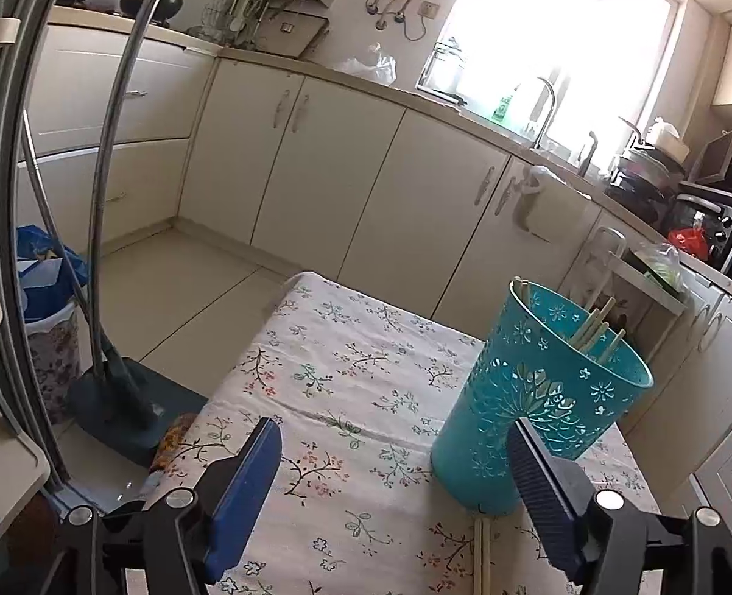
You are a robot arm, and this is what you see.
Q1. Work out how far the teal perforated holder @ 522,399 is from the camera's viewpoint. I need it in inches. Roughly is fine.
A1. Approx. 9 in

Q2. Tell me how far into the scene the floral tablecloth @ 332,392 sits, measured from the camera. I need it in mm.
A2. Approx. 330 mm

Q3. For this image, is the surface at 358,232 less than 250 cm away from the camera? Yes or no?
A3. Yes

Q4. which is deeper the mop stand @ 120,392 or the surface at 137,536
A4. The mop stand @ 120,392

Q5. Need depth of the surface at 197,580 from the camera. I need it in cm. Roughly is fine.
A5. Approx. 5 cm

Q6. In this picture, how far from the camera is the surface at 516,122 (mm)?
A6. Approx. 1556 mm

